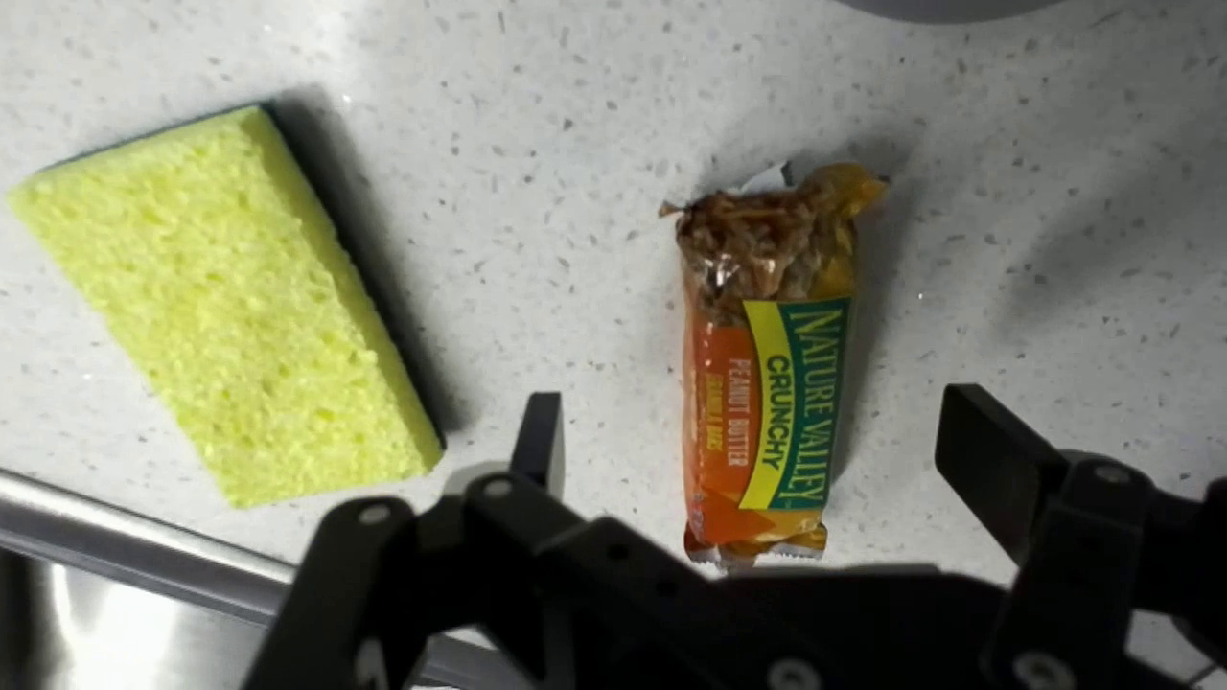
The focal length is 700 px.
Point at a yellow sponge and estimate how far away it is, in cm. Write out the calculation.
Position in the image: (230, 307)
Endpoints: (128, 143), (335, 490)
Size in pixels = √((335 - 128)² + (490 - 143)²) = 404 px
True size ≈ 10.7 cm
Depth = focal length · true size / size in pixels = 700 · 10.7 / 404 = 18.5 cm
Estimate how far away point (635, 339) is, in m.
0.200
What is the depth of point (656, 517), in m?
0.234
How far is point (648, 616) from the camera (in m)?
0.078
